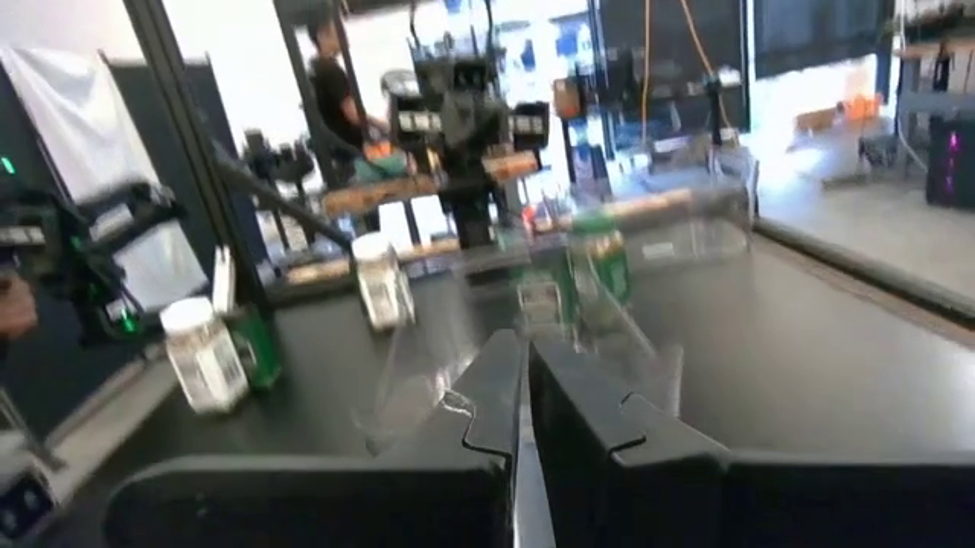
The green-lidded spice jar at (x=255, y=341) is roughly 3.4 cm across.
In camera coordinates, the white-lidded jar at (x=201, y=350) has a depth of 39.2 cm.
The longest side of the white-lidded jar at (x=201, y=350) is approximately 10.1 cm.
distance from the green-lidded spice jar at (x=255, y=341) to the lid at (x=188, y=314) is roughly 5.9 cm
